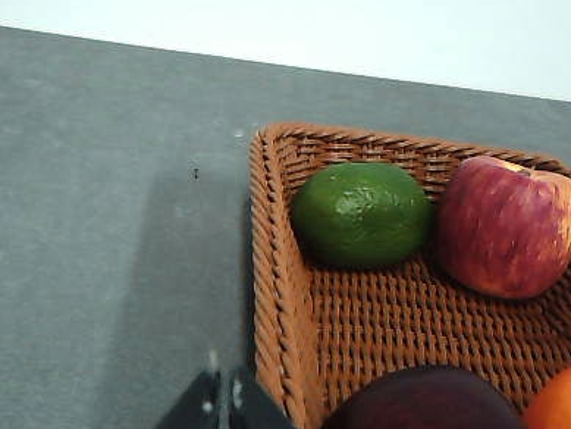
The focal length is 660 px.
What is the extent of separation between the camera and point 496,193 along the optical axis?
0.343m

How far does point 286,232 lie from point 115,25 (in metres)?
0.473

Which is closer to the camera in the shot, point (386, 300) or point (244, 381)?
point (244, 381)

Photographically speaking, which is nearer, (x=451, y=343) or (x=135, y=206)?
(x=451, y=343)

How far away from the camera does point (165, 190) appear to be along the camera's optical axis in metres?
0.442

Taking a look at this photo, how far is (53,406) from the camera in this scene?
0.266 meters

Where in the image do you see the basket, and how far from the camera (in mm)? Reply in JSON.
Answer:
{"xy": [278, 275], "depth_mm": 263}

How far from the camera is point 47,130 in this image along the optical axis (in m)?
0.495

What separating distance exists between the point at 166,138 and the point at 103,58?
20.0cm

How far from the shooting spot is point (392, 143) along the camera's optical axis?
0.416 meters

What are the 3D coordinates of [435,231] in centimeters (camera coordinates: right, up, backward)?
(8.2, -0.9, -37.4)

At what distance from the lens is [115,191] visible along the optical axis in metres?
0.429

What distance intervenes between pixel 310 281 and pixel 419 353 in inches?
2.66

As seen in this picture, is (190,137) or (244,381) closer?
(244,381)

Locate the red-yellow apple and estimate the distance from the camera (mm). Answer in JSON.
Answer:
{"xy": [508, 225], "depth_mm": 339}

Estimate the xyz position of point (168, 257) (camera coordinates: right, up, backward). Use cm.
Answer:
(-6.7, -2.5, -37.3)

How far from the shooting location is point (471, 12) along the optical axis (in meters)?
0.724

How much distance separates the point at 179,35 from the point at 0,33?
0.187 m

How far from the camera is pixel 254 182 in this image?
0.338 meters
